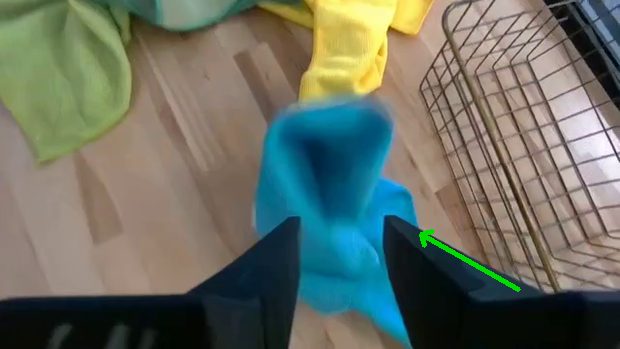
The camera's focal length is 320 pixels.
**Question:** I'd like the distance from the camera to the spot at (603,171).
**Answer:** ~15.2 inches

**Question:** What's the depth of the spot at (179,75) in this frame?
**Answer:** ~14.0 inches

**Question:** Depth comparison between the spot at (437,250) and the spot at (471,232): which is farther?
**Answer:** The spot at (471,232)

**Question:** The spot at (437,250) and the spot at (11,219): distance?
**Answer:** ~16.1 inches

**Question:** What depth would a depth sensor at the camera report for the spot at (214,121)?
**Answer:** ~13.8 inches

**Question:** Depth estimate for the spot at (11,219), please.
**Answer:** ~12.2 inches

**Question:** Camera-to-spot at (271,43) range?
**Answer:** ~14.7 inches

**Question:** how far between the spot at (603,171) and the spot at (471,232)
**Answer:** ~7.7 inches

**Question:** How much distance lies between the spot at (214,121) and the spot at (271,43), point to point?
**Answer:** ~4.6 inches

